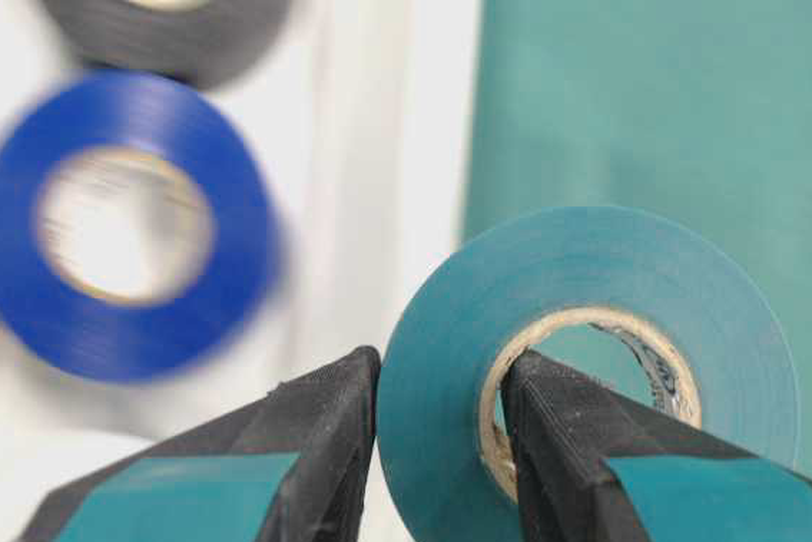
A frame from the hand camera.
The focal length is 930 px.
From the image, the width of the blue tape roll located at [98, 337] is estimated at 7 centimeters.
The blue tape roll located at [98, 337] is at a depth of 22 centimeters.
